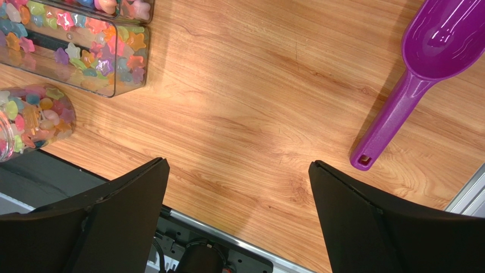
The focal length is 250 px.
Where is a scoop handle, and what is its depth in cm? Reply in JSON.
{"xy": [411, 87], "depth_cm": 21.7}
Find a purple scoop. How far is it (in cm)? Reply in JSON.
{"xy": [443, 39], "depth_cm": 21.9}
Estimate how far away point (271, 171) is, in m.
0.319
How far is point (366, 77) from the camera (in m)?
0.260
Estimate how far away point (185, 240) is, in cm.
37.5
